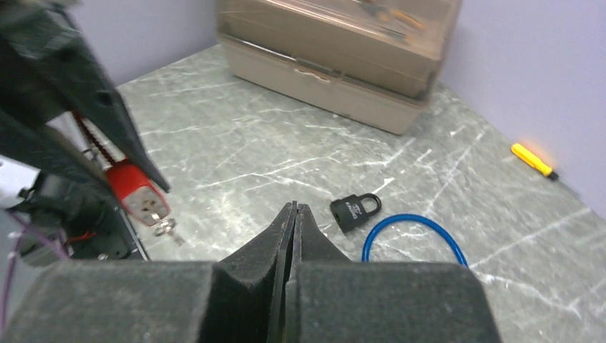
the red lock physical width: 21 millimeters.
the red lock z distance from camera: 177 millimeters.
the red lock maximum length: 45 millimeters.
